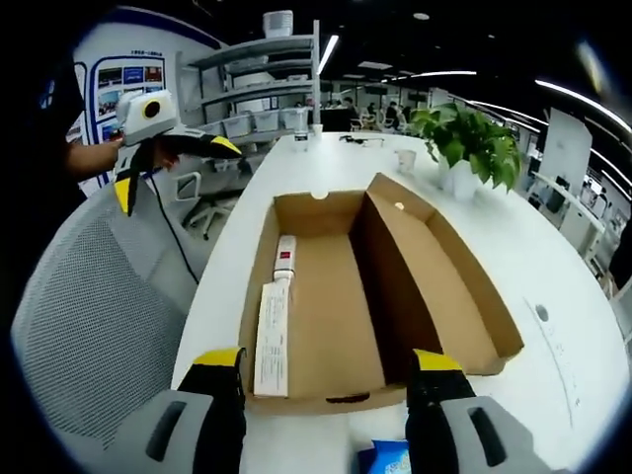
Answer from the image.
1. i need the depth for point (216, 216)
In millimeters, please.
~1923 millimeters
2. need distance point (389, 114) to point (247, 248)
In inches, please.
~250.3 inches
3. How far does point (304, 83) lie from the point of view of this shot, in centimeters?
~152.5 centimeters
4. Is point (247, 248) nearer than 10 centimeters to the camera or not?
no
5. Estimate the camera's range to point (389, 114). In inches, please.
~191.1 inches
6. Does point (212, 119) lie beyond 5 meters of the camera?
no
